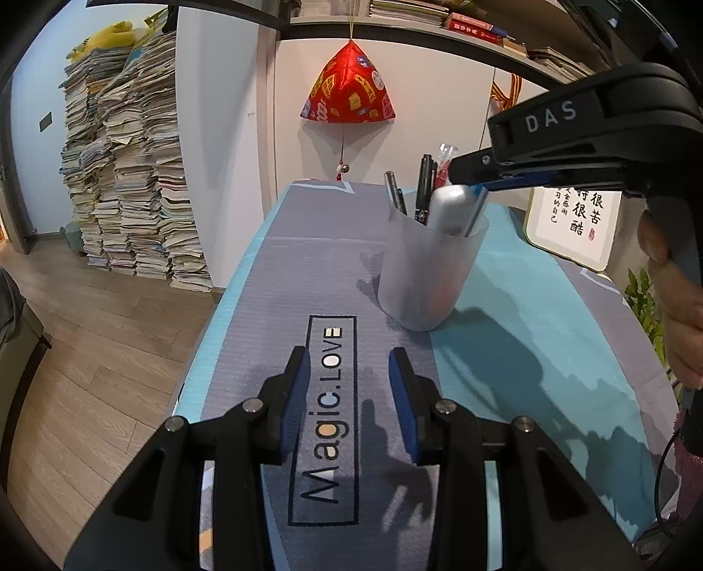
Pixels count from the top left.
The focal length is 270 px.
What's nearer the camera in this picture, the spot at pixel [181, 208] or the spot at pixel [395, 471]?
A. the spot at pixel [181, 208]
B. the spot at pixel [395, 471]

B

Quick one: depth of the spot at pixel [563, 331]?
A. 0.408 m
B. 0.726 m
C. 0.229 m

C

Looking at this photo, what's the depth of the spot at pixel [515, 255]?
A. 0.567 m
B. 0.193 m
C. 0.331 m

C

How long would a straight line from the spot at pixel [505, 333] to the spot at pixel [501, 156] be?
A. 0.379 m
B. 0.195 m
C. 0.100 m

B

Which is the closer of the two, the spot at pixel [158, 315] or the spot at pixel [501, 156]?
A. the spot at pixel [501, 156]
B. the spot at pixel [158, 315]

A

